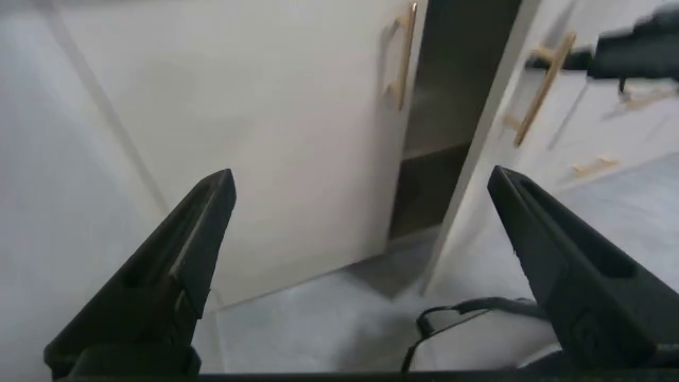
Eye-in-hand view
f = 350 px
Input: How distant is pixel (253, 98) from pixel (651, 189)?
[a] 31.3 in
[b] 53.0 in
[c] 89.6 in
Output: b
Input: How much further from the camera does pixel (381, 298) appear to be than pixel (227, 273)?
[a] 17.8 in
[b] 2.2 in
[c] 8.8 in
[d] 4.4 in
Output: c
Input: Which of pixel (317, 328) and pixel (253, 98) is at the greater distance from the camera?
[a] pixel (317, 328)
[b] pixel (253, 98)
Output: a
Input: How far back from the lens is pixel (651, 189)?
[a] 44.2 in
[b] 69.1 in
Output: a
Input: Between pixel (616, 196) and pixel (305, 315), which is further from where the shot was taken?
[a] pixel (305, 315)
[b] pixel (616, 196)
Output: b
